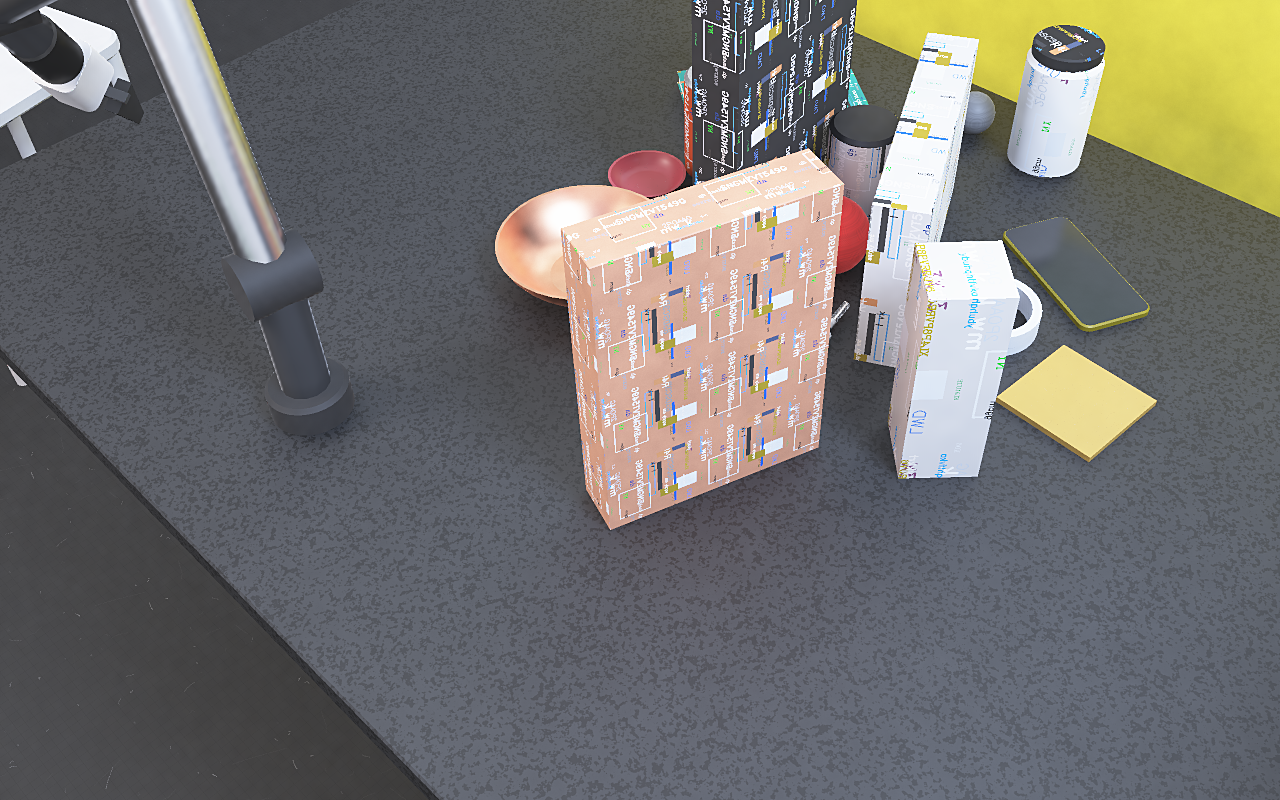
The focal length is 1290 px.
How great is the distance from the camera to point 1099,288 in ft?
4.193

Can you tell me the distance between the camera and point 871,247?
44.54 inches

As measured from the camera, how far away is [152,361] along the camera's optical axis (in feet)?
4.145

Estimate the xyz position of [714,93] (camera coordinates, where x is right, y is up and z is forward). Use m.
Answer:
(0.070, 0.286, 1.208)

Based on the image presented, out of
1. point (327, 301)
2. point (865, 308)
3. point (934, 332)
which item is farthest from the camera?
point (327, 301)

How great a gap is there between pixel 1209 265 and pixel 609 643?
0.743 m

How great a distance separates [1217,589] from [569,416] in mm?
567

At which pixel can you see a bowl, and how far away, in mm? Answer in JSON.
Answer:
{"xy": [647, 173], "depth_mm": 1442}

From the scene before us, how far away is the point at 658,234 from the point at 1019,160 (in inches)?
25.97

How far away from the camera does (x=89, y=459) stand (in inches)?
82.10

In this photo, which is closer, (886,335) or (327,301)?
(886,335)

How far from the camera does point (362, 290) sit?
132.6cm

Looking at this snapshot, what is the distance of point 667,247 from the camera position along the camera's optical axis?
910 millimetres

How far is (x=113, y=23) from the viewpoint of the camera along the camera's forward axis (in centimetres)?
305.3

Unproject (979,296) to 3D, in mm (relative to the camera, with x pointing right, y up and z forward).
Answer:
(257, 78, 978)

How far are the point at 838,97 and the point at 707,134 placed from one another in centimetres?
18.9

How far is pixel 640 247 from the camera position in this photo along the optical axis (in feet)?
2.964

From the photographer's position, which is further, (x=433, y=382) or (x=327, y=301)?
(x=327, y=301)
